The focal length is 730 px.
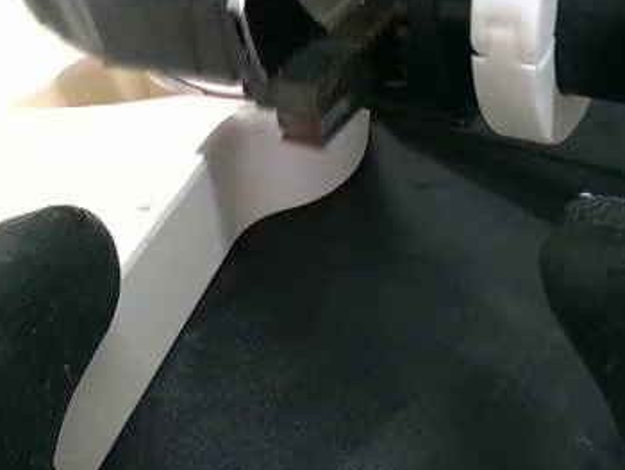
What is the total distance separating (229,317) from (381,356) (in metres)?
0.031

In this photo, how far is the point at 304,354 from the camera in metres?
0.142

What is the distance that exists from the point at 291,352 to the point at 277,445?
0.019 meters

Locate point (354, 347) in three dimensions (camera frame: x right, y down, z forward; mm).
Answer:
(8, 22, 143)

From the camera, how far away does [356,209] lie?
0.543 feet

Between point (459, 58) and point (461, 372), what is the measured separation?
2.48 inches

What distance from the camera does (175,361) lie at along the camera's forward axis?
0.141 m

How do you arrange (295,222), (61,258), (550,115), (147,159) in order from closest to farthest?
(61,258) → (550,115) → (147,159) → (295,222)

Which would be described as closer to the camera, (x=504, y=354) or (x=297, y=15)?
(x=297, y=15)

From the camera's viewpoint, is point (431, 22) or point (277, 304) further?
point (277, 304)

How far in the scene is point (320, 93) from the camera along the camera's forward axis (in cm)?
9.6

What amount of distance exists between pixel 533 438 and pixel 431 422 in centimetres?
1.7

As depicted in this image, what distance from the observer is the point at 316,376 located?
0.139m

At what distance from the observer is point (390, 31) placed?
10.2cm

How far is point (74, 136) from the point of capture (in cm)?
13.2

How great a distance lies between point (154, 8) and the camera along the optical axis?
0.338 feet

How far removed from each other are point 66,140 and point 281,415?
6.4cm

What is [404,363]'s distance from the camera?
14.0cm

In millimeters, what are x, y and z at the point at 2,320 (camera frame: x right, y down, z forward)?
(-30, 8, 69)

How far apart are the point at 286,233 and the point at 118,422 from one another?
0.056 m

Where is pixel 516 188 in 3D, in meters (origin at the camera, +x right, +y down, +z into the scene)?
(0.047, -0.011, 0.168)

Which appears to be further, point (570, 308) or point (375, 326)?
point (375, 326)

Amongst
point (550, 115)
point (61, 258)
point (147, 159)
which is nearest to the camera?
point (61, 258)
